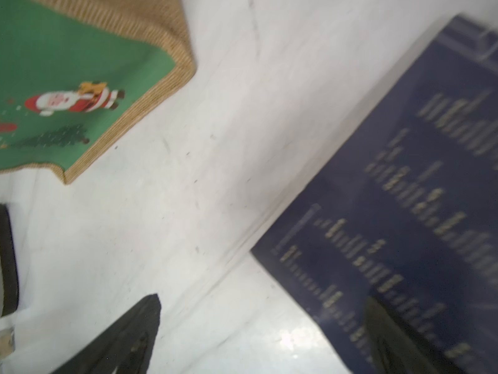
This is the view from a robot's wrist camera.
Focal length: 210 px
Q: fingertip offset to the blue book in gripper frame? Measure in centimetres. A rough figure will do. Spell it out.
Six centimetres right, four centimetres up and zero centimetres forward

